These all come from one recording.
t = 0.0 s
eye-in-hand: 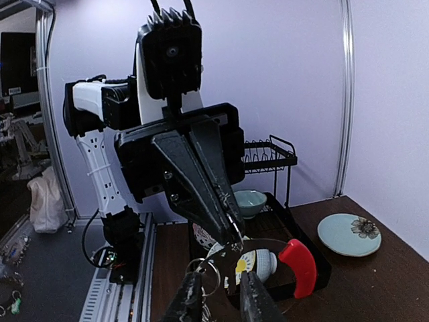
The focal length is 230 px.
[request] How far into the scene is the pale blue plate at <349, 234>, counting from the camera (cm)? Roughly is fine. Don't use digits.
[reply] fifty-five centimetres
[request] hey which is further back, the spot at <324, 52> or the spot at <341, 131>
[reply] the spot at <341, 131>
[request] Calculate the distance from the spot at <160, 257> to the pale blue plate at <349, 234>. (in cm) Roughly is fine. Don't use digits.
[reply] fifty-three centimetres
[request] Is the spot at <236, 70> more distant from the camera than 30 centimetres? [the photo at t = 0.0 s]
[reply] yes
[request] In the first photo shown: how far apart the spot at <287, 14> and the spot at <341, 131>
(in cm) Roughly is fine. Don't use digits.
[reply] forty-six centimetres
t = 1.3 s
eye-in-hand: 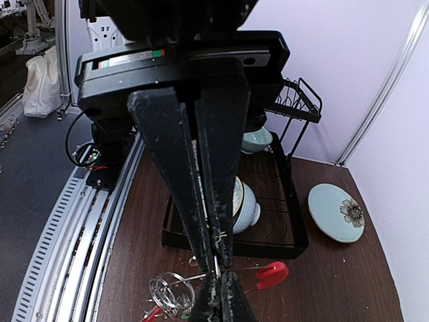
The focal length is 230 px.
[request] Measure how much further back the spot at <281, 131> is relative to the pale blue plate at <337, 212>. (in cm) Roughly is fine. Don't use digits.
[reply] fifteen centimetres
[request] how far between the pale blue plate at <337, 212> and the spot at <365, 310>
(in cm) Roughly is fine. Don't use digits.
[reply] twenty-eight centimetres
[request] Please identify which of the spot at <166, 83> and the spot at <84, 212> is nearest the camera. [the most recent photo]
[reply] the spot at <166, 83>
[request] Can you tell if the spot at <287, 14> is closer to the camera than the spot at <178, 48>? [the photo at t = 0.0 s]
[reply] no
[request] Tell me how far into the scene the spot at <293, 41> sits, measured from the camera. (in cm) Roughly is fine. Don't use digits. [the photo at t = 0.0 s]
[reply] sixty-three centimetres
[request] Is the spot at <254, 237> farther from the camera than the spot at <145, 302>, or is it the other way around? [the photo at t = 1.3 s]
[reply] the spot at <254, 237>
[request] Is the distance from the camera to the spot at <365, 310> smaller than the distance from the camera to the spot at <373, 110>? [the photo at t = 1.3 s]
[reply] yes
